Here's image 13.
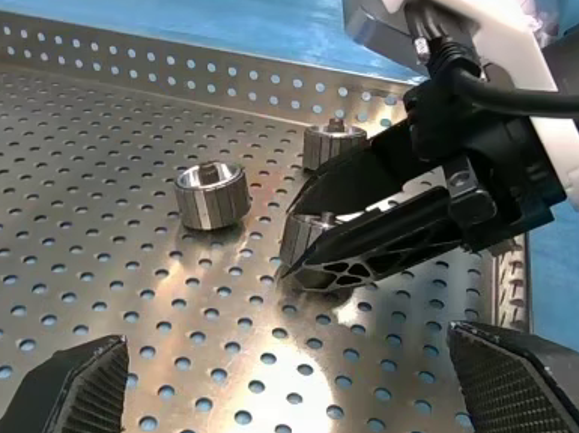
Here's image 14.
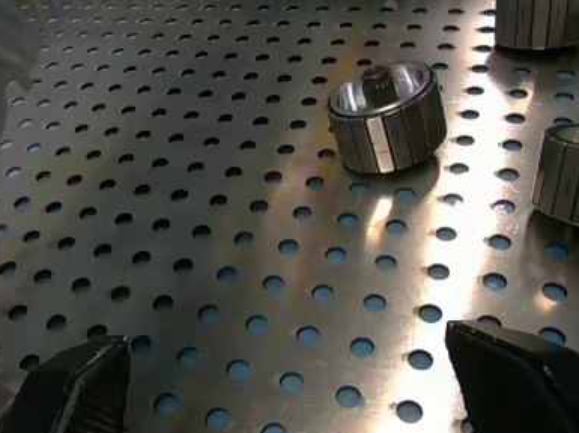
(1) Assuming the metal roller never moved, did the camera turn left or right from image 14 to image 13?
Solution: right
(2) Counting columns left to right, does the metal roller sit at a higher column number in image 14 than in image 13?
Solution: yes
